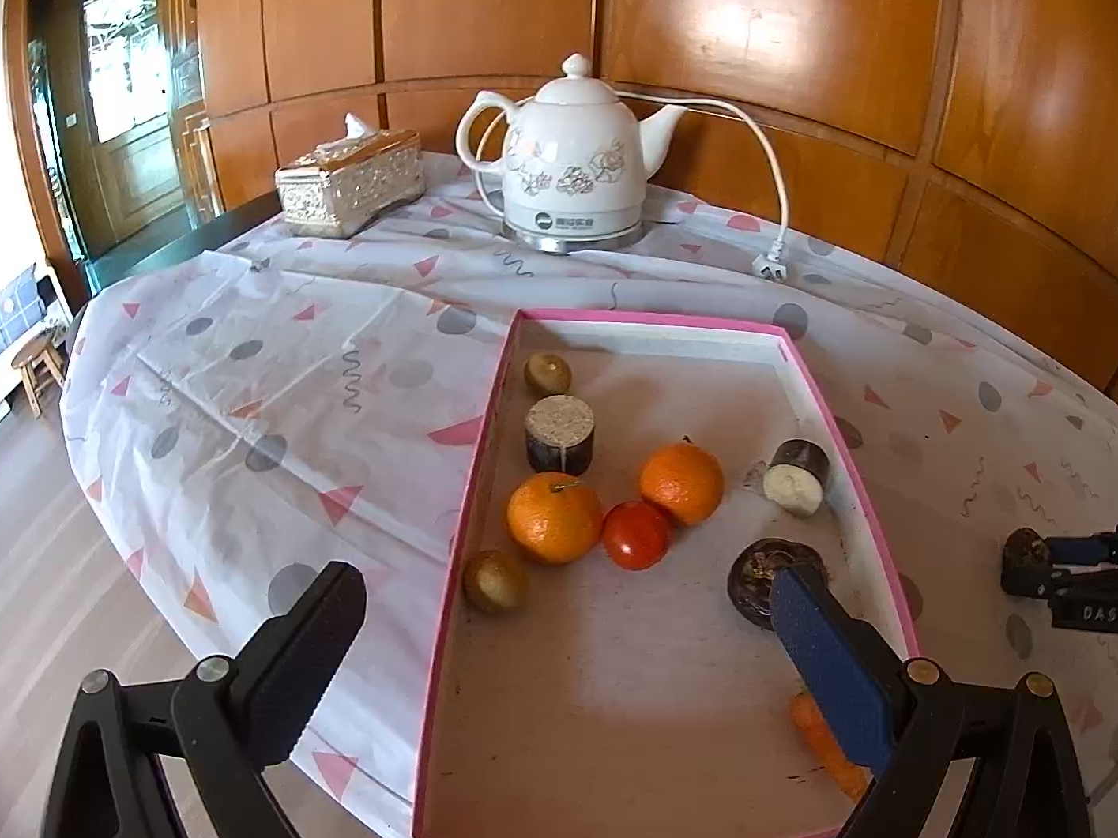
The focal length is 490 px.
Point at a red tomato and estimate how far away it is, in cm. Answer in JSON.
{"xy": [634, 533], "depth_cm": 19.8}
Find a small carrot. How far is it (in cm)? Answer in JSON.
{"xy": [805, 715], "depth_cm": 14.5}
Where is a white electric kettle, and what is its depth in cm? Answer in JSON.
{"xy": [577, 162], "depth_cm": 39.8}
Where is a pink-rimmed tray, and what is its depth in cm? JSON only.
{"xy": [611, 722], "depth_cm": 15.9}
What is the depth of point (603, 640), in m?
0.184
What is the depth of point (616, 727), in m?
0.157
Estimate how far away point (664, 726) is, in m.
0.157
